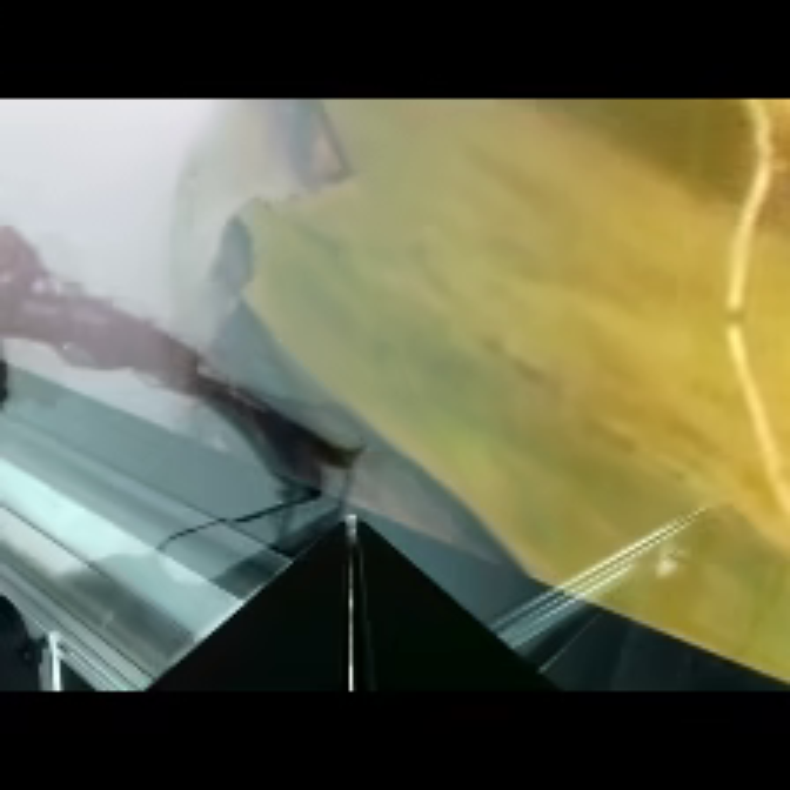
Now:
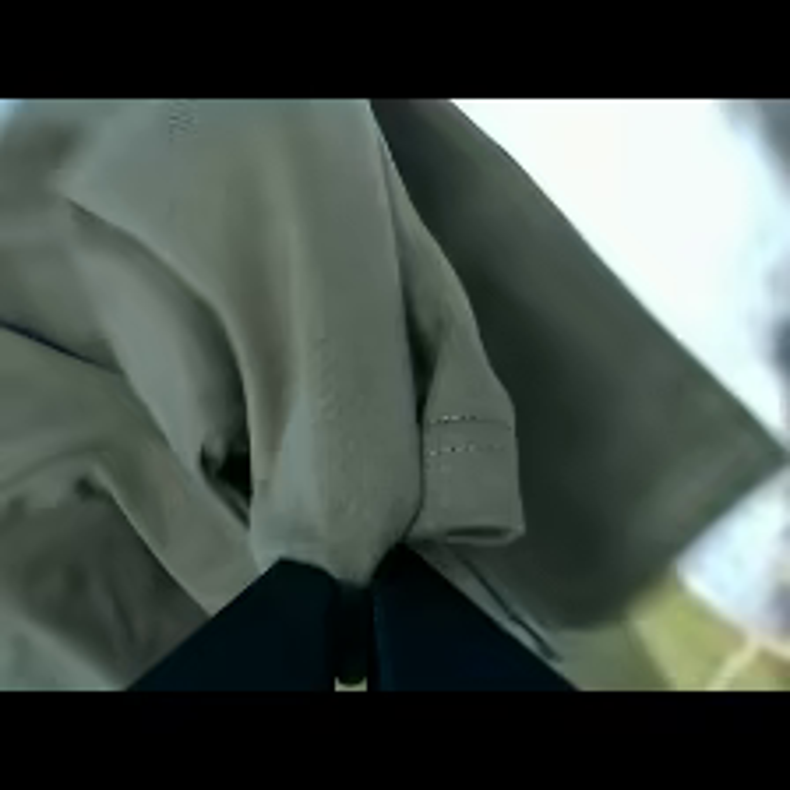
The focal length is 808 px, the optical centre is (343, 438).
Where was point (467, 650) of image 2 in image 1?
on the gripper
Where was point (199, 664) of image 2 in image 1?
on the gripper
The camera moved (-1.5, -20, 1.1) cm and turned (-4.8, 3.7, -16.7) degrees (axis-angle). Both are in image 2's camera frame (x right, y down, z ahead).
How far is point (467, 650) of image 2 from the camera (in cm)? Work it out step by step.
Same point in image 1: it moves with the camera, so can't triangulate
Depth ≈ 13.1 cm
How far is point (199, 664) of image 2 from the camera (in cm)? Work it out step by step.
Same point in image 1: it moves with the camera, so can't triangulate
Depth ≈ 12.9 cm
